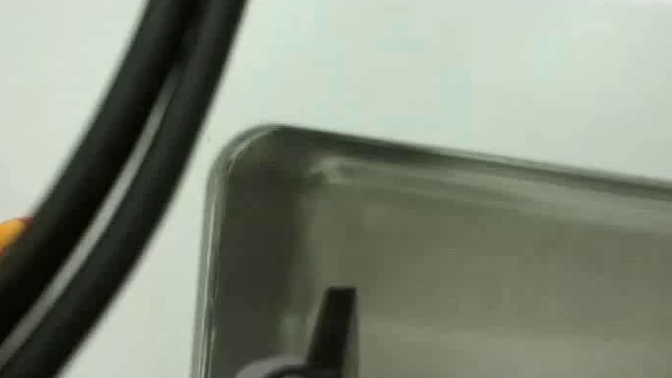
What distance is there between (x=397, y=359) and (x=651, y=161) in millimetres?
292

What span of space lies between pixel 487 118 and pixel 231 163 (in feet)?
0.59

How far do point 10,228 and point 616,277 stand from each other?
442 millimetres

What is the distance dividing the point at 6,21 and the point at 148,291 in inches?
8.25

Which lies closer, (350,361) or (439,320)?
(350,361)

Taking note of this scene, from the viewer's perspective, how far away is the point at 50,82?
0.52 metres

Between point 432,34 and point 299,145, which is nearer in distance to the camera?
point 432,34

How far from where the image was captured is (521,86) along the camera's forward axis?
41.6cm

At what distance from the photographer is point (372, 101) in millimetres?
449

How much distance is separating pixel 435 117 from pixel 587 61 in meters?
0.09

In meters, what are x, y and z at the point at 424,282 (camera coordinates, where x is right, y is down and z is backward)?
(0.073, 0.078, -0.584)

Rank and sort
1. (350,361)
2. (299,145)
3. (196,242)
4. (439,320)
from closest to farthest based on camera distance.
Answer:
(350,361) → (196,242) → (299,145) → (439,320)

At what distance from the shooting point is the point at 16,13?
1.722ft

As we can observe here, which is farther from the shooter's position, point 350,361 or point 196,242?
point 196,242

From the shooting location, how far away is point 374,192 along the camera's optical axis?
0.58 m

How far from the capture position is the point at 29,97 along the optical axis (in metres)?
0.53

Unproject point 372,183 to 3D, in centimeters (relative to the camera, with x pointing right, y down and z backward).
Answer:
(3.1, -0.5, -58.1)

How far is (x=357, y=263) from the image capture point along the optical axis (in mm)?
599

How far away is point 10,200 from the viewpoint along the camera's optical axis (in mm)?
545

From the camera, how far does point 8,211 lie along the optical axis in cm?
54.7

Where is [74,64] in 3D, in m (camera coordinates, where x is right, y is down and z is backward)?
(-0.175, -0.083, -0.514)

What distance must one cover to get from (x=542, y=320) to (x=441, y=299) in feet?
0.28

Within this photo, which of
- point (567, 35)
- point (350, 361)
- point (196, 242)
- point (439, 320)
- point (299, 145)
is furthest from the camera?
point (439, 320)
